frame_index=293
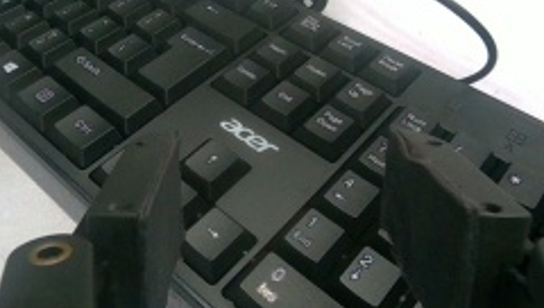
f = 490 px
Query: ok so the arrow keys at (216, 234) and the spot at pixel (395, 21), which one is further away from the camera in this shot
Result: the spot at pixel (395, 21)
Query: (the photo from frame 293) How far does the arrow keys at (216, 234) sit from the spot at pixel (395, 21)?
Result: 16.0 cm
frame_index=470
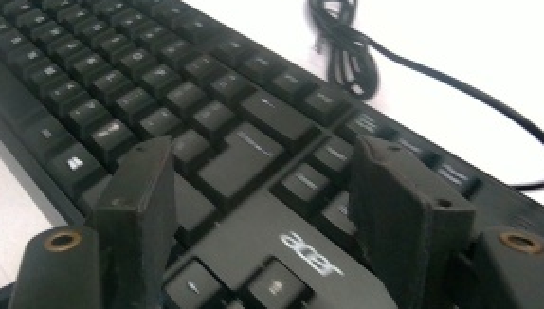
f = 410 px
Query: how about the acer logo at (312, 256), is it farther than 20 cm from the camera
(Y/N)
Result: N
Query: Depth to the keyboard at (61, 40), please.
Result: 20.9 cm
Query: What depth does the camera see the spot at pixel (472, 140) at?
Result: 20.8 cm
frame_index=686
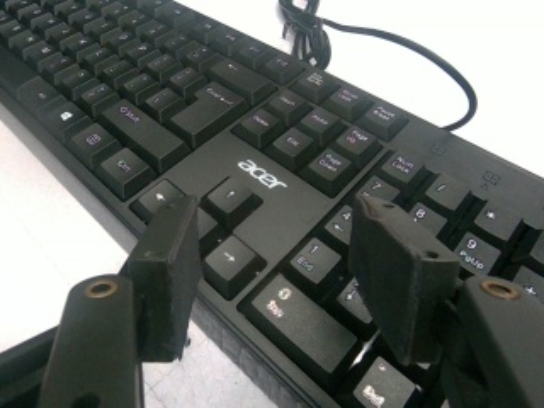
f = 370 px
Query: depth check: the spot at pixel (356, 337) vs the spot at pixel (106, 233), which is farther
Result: the spot at pixel (106, 233)
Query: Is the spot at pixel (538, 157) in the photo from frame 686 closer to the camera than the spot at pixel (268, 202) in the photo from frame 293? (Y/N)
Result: N
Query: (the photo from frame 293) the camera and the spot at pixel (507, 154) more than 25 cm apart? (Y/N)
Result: N
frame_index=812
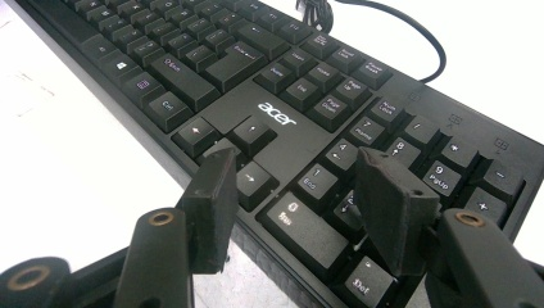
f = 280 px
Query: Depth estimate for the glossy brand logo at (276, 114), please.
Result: 14.5 cm
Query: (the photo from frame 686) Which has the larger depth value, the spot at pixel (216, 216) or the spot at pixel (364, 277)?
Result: the spot at pixel (216, 216)
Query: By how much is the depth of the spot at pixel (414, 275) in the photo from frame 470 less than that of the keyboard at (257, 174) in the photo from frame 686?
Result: 7.5 cm
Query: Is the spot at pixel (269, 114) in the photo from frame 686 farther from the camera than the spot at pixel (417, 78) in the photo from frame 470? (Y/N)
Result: N
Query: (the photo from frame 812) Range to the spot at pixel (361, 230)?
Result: 10.9 cm
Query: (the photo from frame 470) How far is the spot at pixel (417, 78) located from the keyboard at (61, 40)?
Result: 19.5 cm
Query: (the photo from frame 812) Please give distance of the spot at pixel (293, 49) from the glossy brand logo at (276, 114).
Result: 5.1 cm
